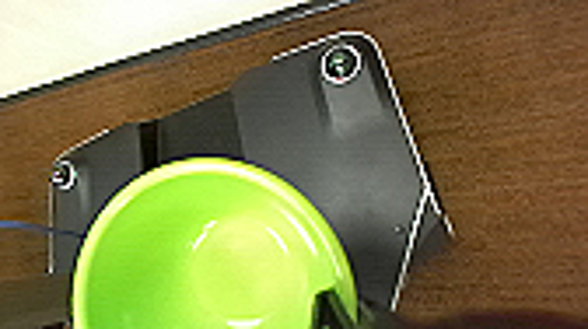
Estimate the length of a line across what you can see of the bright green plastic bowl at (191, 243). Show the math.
Physical span ≈ 12.6 cm
Edge pixels: (85, 243), (337, 243)
Apparent span = 337 − 85 = 252 px
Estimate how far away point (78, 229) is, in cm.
57.4
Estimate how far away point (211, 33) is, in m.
0.823
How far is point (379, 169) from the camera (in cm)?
39.2
